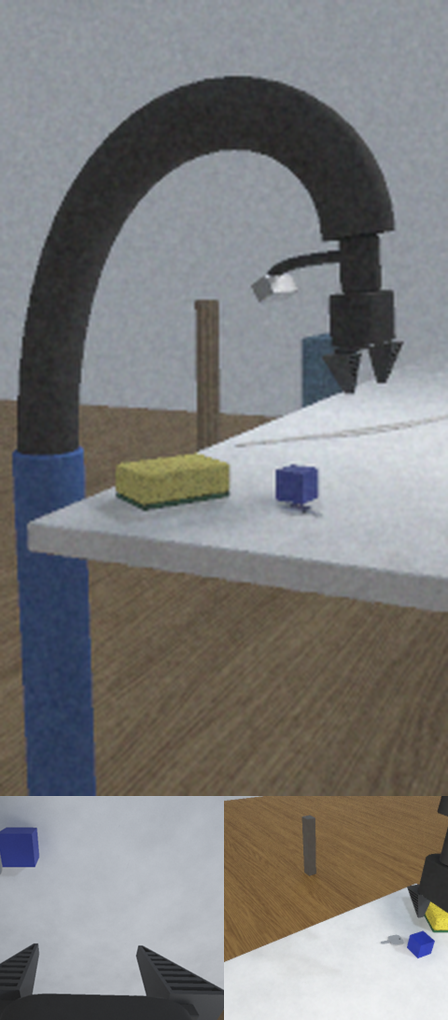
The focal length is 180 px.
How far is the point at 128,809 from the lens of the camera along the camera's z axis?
0.194 m

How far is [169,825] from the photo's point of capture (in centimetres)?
21.3

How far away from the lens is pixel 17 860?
164 millimetres

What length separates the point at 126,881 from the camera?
0.242 m

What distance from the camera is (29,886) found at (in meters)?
0.216

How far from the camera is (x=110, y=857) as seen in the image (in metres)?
0.218

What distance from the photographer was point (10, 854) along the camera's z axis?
0.159 meters
